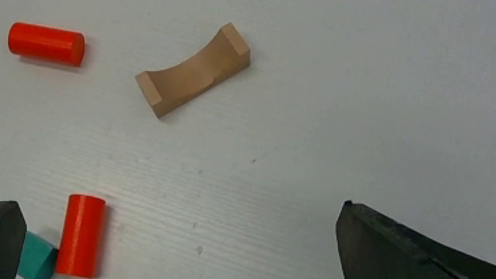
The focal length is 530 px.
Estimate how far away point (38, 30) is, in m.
0.37
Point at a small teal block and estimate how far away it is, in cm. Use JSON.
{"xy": [35, 259], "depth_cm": 31.9}
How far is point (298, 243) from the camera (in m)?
0.33
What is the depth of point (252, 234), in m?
0.33
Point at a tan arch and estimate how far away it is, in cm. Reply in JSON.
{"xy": [195, 71], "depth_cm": 36.2}
